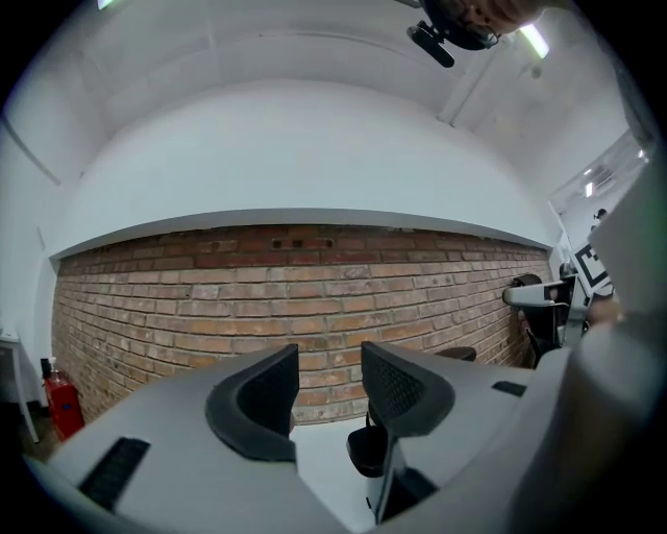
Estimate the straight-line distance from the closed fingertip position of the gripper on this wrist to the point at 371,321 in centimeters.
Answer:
43.8

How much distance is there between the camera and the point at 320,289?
52.1 cm

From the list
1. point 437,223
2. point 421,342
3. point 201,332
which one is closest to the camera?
point 201,332

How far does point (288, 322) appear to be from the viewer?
47.3 cm

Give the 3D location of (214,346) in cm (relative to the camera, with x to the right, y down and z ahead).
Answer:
(-37.2, 26.2, 41.2)

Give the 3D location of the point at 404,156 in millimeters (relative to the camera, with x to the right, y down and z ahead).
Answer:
(358, -516, 612)

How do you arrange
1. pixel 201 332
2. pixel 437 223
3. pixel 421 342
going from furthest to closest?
pixel 437 223, pixel 421 342, pixel 201 332

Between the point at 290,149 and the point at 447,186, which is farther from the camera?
the point at 447,186

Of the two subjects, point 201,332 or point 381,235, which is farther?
point 381,235

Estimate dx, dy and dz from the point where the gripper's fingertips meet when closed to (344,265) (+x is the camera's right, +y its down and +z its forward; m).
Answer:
(0.048, -0.056, 0.451)

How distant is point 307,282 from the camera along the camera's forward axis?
1.731 feet

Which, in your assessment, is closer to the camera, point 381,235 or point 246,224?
point 246,224

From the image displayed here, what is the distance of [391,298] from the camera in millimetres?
539

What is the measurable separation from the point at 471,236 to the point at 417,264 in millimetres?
491

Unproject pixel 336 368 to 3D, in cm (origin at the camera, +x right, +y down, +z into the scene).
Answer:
(2.3, 32.1, 44.2)

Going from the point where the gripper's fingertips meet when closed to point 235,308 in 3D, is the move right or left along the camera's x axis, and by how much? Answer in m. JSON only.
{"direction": "left", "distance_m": 0.317}

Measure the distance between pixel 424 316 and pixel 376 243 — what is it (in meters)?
0.34

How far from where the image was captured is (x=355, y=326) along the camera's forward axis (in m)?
0.49

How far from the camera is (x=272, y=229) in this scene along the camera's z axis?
0.57 meters

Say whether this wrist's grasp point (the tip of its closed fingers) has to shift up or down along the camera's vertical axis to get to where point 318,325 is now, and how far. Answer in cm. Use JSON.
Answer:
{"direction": "down", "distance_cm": 13.7}

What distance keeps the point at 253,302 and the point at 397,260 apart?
1.803 feet

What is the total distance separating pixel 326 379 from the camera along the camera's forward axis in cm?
42.7

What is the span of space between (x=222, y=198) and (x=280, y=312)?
41.5 centimetres

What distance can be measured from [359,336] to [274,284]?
0.33 metres

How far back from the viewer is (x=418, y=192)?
541mm

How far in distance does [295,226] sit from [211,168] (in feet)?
1.37

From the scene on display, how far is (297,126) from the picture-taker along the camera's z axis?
598 millimetres
